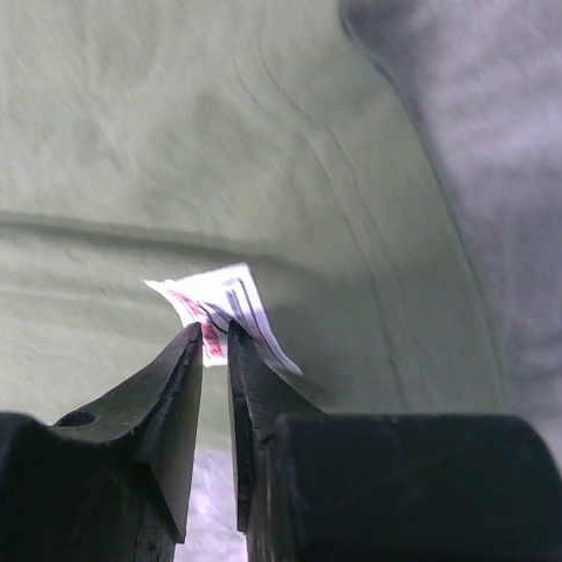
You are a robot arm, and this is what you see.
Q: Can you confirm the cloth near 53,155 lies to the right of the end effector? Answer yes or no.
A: No.
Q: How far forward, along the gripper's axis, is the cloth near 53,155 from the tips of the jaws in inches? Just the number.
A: 1.9
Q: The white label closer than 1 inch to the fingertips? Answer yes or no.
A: Yes.
